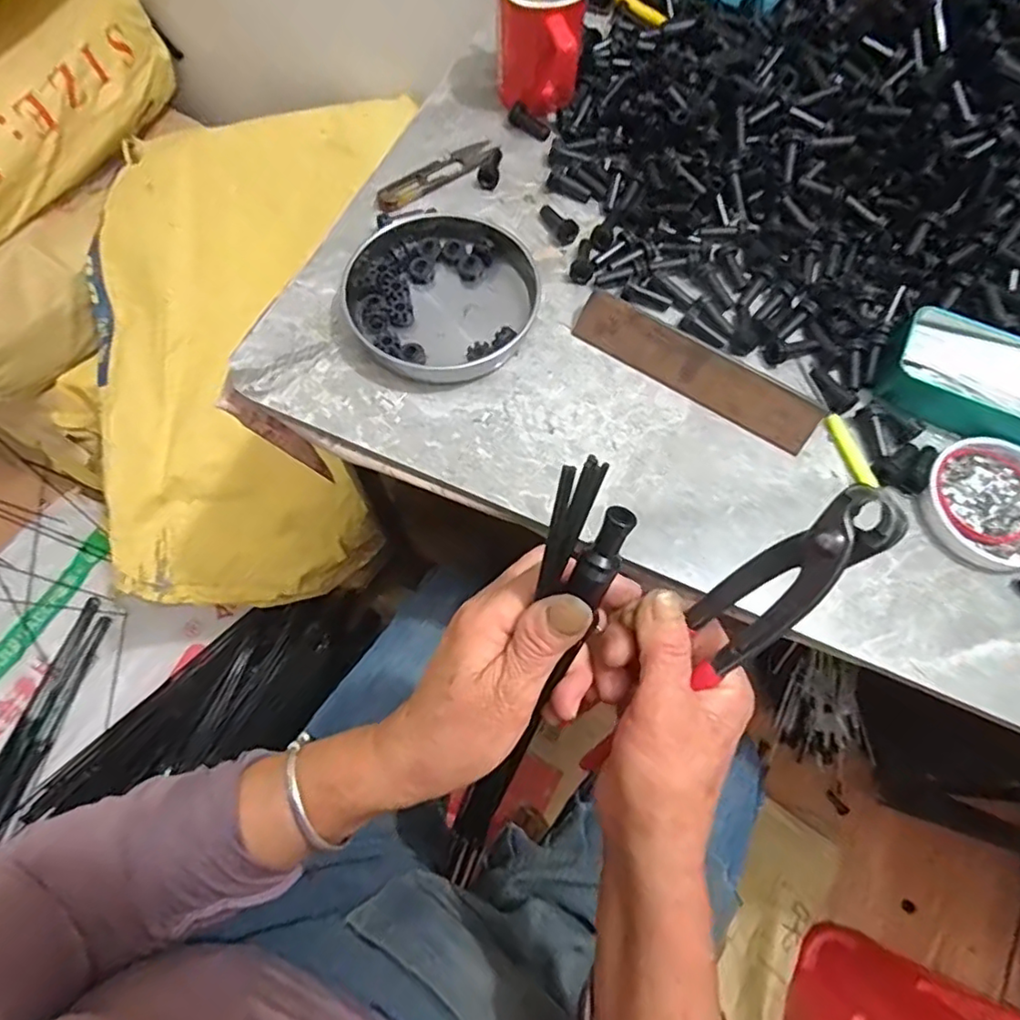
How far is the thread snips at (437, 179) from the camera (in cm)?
49.5
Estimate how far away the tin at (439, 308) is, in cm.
44.4
